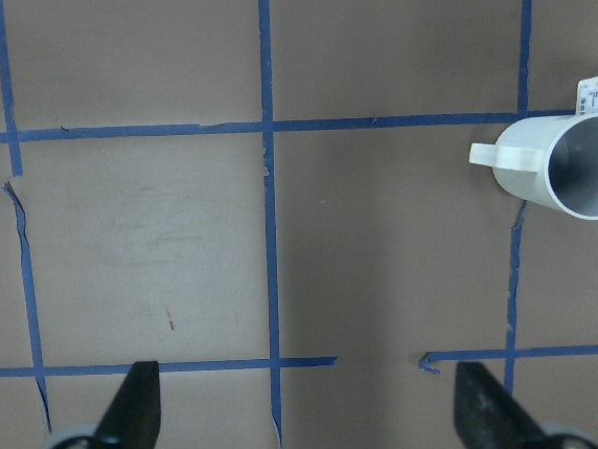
the cup @ column 543, row 160 left/right of gripper:
right
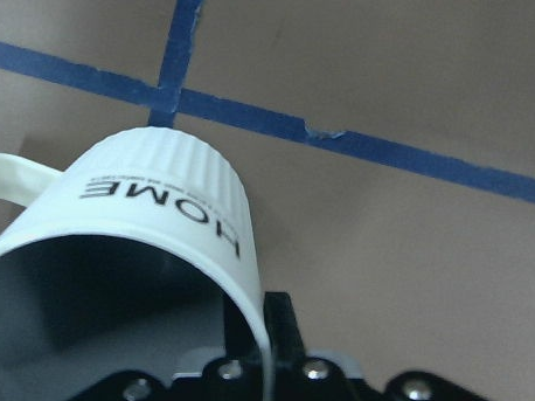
the cup left/right of gripper:
left
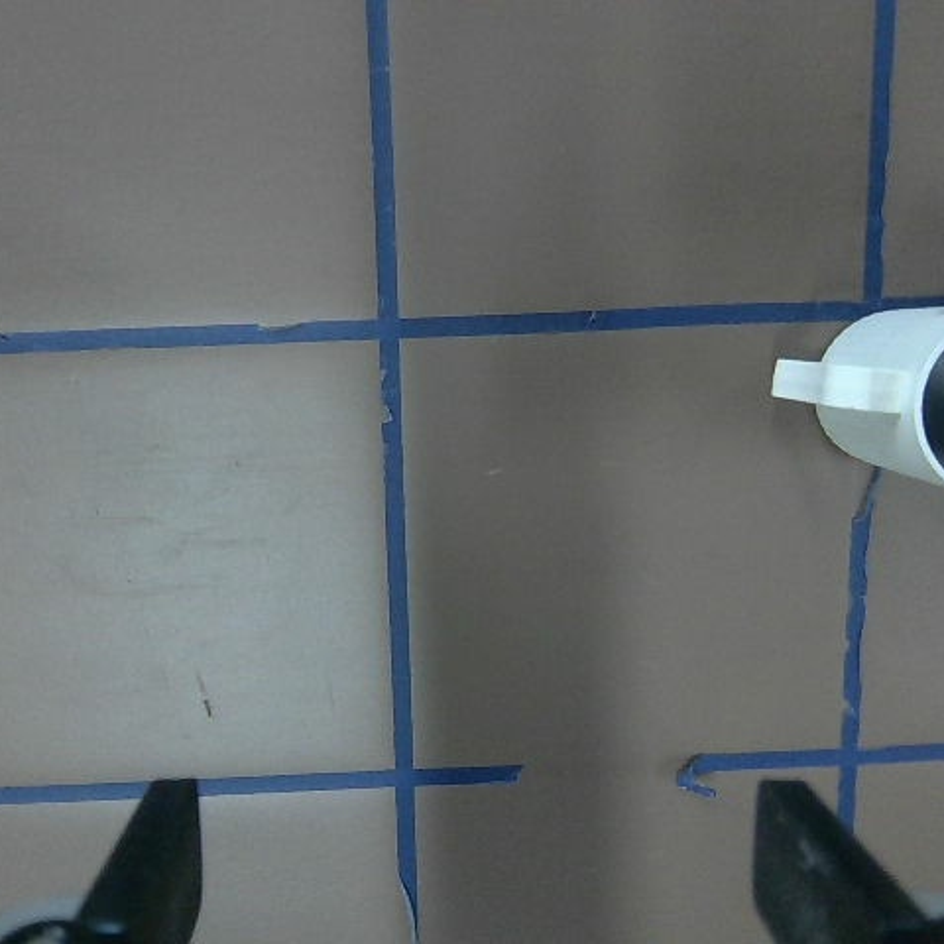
the cup @ column 917, row 388 left/right of gripper:
right
